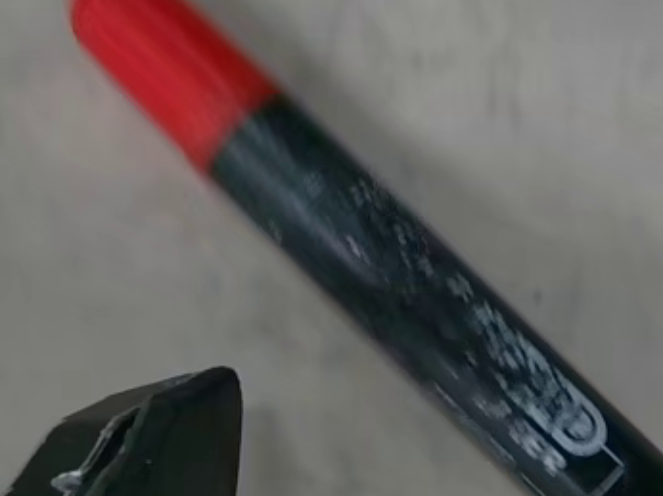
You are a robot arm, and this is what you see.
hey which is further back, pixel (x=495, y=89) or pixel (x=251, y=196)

Pixel (x=495, y=89)

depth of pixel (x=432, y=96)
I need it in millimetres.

128 millimeters

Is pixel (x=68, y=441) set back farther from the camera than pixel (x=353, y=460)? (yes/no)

No

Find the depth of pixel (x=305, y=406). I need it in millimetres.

115 millimeters

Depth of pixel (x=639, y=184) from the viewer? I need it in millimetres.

130 millimeters

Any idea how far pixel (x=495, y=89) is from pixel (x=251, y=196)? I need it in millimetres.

50 millimeters

